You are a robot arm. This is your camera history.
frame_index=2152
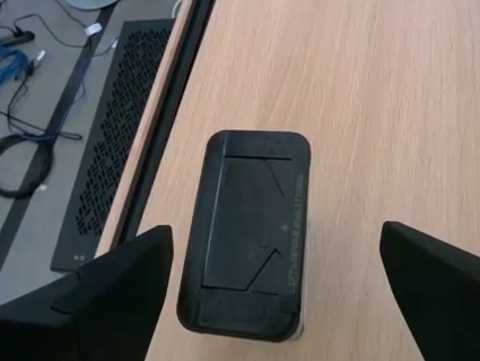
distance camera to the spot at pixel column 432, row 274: 8.0 centimeters
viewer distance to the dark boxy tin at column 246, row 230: 9.4 centimeters
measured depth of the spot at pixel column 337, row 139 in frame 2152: 19.1 centimeters
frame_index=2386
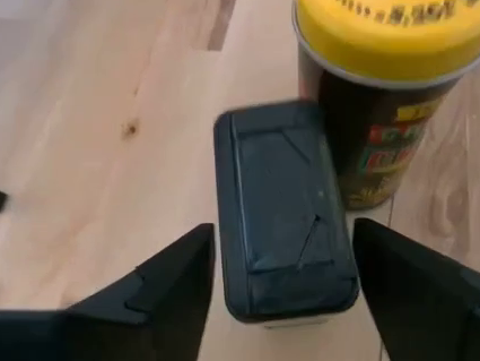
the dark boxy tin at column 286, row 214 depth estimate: 9.2 centimeters
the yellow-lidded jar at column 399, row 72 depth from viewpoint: 7.9 centimeters
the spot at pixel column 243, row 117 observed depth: 10.4 centimeters
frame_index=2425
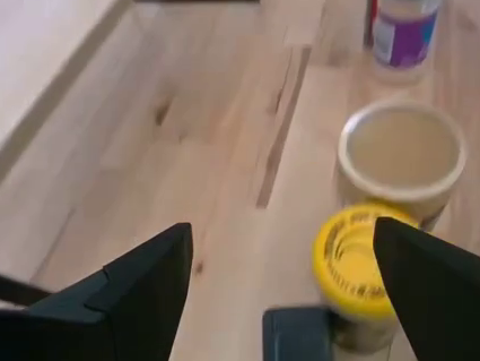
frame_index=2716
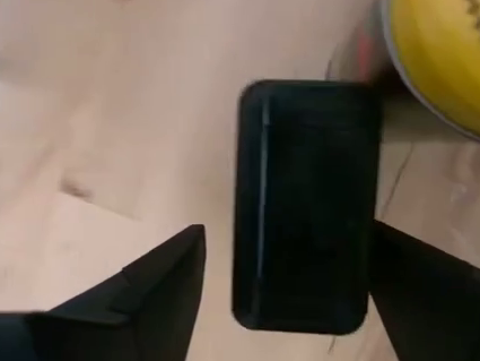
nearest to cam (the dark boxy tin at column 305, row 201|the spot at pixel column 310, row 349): the dark boxy tin at column 305, row 201
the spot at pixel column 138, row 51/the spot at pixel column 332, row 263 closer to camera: the spot at pixel column 332, row 263
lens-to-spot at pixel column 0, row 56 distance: 16.9 centimeters
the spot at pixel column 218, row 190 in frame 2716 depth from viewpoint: 16.5 centimeters
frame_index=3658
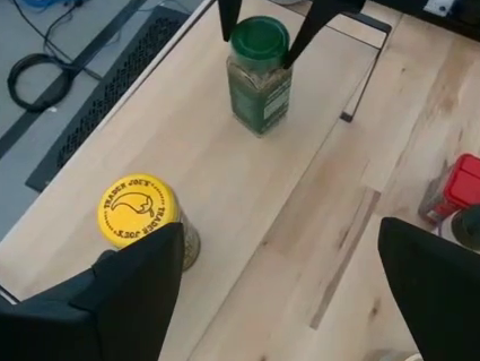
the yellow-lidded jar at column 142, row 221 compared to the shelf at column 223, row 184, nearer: the yellow-lidded jar
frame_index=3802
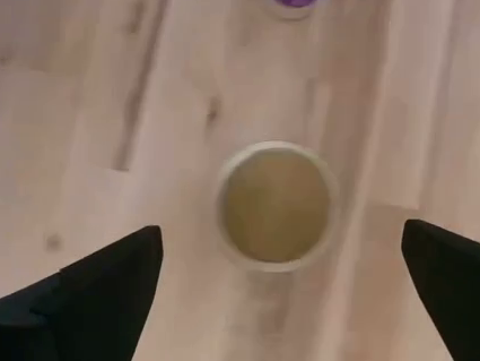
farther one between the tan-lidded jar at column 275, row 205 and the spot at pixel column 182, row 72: the spot at pixel column 182, row 72
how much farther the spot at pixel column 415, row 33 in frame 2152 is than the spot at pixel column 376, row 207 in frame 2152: 3.6 centimeters
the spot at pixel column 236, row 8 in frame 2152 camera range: 24.0 centimeters
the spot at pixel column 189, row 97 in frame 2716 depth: 16.1 centimeters
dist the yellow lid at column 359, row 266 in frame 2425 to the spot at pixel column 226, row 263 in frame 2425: 14.6 centimeters
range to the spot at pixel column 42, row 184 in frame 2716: 17.4 centimeters
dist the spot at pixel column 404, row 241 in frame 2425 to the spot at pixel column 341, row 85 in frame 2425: 29.0 centimeters
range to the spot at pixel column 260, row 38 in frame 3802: 27.7 centimeters
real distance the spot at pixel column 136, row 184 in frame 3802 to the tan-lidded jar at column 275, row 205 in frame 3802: 13.7 centimeters
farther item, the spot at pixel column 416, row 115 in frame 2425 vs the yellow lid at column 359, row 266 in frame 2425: the spot at pixel column 416, row 115 in frame 2425
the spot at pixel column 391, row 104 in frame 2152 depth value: 19.4 centimeters
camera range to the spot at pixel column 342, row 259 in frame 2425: 15.2 centimeters
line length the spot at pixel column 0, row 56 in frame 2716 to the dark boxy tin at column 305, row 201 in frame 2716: 16.6 centimeters
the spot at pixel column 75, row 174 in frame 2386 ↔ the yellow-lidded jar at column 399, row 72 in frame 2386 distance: 17.2 centimeters
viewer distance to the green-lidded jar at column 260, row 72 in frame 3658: 28.1 centimeters
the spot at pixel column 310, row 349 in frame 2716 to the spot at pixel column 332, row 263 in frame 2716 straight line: 10.8 centimeters
